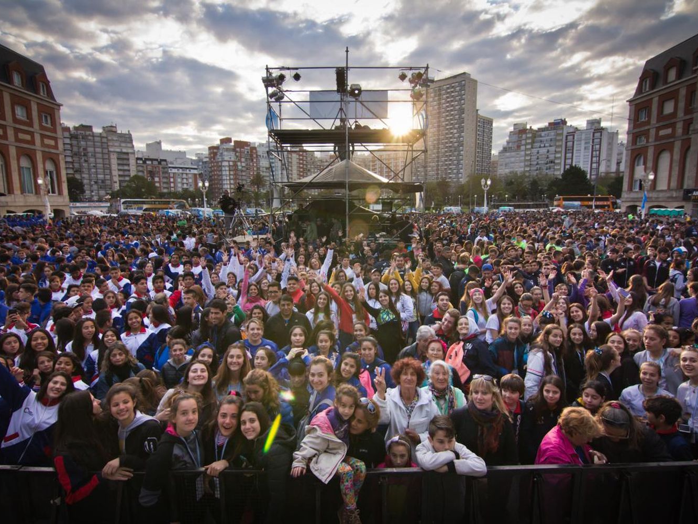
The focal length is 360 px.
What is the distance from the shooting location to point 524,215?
1325 inches

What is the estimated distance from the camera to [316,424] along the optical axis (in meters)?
2.51

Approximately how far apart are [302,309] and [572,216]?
1204 inches

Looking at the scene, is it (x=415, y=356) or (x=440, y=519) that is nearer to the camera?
(x=440, y=519)

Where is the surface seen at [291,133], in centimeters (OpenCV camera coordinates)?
(-222, -499, 1394)

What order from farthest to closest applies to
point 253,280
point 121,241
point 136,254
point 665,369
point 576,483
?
point 121,241
point 136,254
point 253,280
point 665,369
point 576,483

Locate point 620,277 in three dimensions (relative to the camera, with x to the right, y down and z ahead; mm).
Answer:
(5879, 341, 7894)

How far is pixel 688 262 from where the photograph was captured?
358 inches

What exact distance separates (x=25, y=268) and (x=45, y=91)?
128ft

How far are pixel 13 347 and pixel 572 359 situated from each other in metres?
5.83

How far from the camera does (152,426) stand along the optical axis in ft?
8.43

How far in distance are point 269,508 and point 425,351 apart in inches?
87.2

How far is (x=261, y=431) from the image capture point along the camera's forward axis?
2.54 m

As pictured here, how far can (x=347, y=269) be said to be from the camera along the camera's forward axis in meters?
8.20

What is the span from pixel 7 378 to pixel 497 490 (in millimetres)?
3809

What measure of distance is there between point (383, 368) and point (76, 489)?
264 cm

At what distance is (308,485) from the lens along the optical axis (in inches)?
99.0

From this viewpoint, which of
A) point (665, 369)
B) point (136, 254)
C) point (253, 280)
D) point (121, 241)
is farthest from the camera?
point (121, 241)

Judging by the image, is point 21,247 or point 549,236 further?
point 549,236

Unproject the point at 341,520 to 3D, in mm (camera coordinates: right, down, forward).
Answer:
(-51, 1780, 2479)

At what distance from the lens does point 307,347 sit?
4.63 m

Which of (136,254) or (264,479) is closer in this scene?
(264,479)

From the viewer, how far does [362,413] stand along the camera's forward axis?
8.63ft
